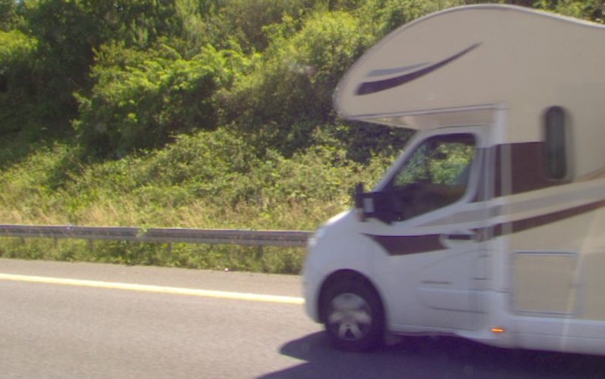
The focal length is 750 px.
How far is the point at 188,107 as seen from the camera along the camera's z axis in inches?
989

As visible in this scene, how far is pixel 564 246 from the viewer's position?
5833 millimetres

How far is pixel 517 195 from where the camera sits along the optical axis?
6.22 meters

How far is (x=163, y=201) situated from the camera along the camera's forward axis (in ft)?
69.5

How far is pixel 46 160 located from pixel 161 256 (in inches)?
447

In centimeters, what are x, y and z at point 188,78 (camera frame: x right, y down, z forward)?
(-383, -363, 2592)

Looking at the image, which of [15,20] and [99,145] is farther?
[15,20]

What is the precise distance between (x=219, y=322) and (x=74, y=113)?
24.6m

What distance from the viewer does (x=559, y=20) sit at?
583 cm

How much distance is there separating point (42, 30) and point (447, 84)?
27659 mm

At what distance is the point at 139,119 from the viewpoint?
25.5 meters

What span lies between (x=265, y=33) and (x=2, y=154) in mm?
10831

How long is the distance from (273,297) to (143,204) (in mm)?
11482

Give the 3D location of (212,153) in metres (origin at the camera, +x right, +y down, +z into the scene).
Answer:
(-2.62, -1.02, 22.35)

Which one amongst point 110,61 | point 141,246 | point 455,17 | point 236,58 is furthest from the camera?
point 110,61

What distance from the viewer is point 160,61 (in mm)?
28840

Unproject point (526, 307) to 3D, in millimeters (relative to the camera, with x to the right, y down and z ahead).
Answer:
(1869, 950, 6076)

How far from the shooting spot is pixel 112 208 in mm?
19391

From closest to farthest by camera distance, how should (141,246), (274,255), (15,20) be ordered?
1. (274,255)
2. (141,246)
3. (15,20)

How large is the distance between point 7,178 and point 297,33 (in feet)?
35.7

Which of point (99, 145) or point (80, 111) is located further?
point (80, 111)

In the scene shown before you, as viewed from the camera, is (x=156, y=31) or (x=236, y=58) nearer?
(x=236, y=58)

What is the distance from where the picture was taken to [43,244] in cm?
1931
